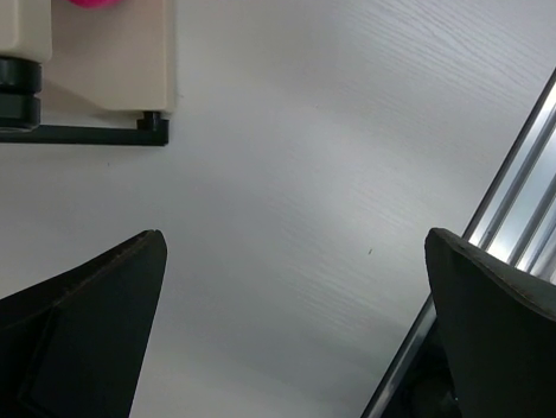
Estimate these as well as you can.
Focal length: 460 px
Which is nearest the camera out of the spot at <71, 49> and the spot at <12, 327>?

the spot at <12, 327>

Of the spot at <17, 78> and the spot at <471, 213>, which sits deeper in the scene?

the spot at <471, 213>

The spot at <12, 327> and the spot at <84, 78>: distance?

34.3 centimeters

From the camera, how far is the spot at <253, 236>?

40.6 centimeters

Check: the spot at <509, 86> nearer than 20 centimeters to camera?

no

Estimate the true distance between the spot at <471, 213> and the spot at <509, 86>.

11.5 centimeters

